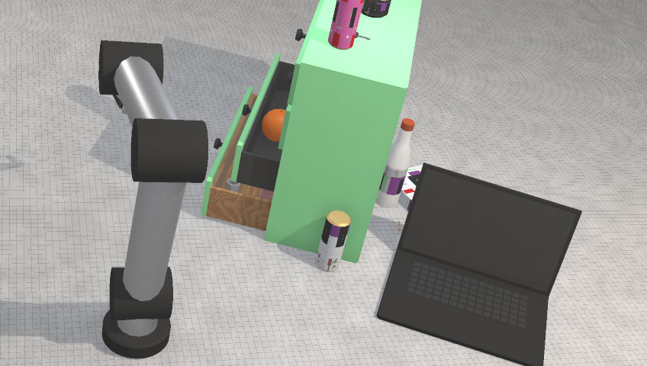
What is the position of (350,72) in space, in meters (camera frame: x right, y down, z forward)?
(0.053, -0.218, 1.890)

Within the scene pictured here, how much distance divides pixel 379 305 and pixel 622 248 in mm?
733

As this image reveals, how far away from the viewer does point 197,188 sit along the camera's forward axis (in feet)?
7.37

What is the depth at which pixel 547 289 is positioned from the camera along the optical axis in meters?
2.15

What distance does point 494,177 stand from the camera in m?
2.54

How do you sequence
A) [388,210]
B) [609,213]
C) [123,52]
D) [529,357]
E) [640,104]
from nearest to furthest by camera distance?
[123,52] → [529,357] → [388,210] → [609,213] → [640,104]

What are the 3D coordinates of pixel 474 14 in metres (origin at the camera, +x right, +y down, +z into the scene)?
(0.535, -0.597, 3.396)

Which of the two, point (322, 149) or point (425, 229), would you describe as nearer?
point (322, 149)

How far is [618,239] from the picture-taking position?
2.42m

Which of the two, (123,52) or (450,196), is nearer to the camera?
(123,52)

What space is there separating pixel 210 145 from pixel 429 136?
625mm

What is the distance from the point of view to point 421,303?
2.05 metres

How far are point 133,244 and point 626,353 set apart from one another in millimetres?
1105

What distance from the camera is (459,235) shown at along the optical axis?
2.15 m

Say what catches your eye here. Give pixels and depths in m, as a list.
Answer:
- laptop (478, 264): 2.163 m

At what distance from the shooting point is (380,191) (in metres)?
2.32

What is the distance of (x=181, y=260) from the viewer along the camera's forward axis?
79.96 inches

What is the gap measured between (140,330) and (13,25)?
1.28 metres
